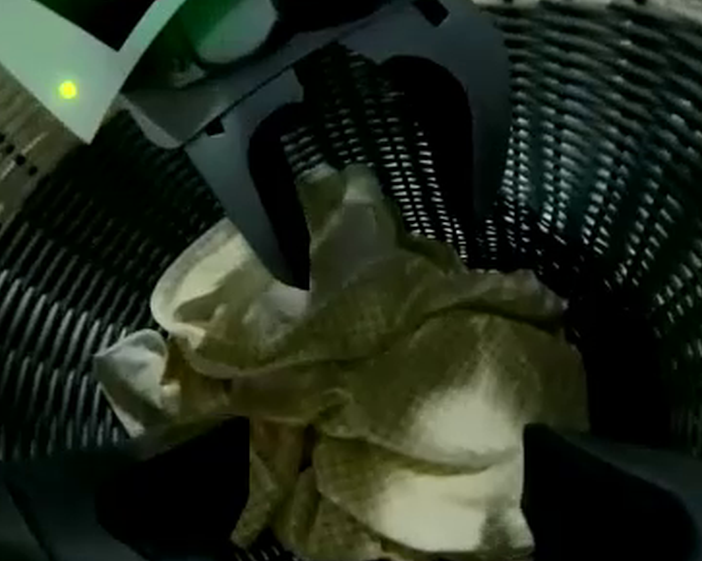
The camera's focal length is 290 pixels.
### Is it the spot at [389, 140] or the crumpled pale yellow cloth near [393, 397] that's closer to the camera?
crumpled pale yellow cloth near [393, 397]

### Of the spot at [347, 157] and the spot at [441, 329], which one is farther from the camera?
spot at [347, 157]

### Does the gap between the lens and the spot at [180, 393] exceed 3.8 in?
Yes

### Does the gap between the lens and the spot at [391, 213] exceed 10 in?
No

### How far back from the lens is the spot at [178, 325]? Measure in inches. No need to be exact.
6

### Distance from camera to the spot at [540, 60]: does it exceed 2.9 in?
Yes

